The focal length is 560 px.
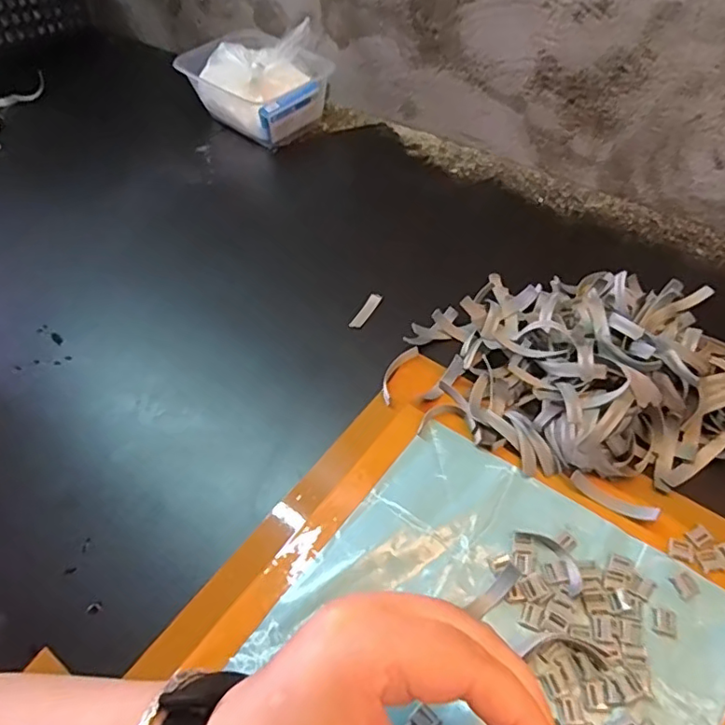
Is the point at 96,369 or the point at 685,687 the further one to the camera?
the point at 96,369

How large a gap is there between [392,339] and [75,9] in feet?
2.60

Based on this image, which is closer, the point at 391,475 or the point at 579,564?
the point at 579,564

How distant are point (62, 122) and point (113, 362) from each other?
1.749ft

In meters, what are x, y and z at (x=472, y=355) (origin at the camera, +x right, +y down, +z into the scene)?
(0.080, -0.005, 0.408)

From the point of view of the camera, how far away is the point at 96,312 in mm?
487

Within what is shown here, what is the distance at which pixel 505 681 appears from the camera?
181 millimetres

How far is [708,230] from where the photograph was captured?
0.48 meters

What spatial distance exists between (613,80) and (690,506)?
0.34 meters

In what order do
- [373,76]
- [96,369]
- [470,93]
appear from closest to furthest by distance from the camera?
[96,369], [470,93], [373,76]

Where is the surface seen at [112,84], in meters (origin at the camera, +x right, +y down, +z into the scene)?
(-0.371, -0.413, 0.852)

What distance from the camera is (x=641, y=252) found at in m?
0.47

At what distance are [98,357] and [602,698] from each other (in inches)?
16.09

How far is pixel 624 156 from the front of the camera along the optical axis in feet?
1.61

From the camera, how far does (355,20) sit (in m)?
0.59

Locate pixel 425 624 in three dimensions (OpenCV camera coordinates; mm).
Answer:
(21, 88, 188)

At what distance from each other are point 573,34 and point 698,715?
0.48 metres

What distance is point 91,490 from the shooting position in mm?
372

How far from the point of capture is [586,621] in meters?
0.29

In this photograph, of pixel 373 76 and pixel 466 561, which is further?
pixel 373 76

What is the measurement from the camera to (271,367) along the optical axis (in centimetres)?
43.1

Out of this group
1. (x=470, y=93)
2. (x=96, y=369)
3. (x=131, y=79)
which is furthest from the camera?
(x=131, y=79)

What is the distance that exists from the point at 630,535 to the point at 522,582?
2.78 inches
